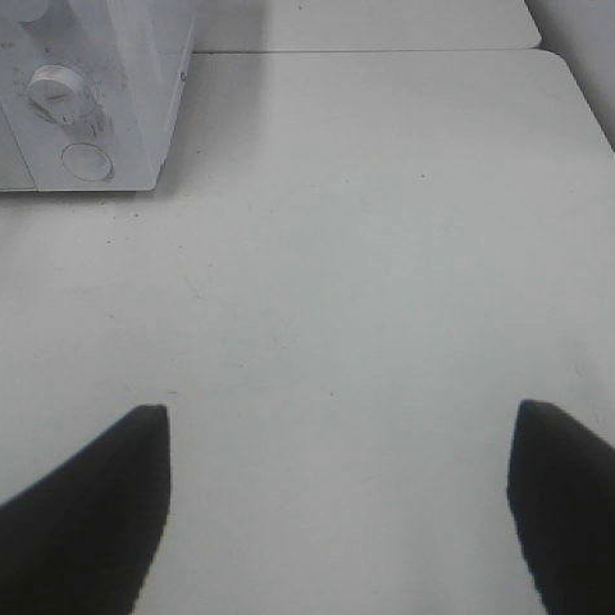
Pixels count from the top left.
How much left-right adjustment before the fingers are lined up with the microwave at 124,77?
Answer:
140 mm to the left.
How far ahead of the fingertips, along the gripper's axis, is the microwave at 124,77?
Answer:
366 mm.
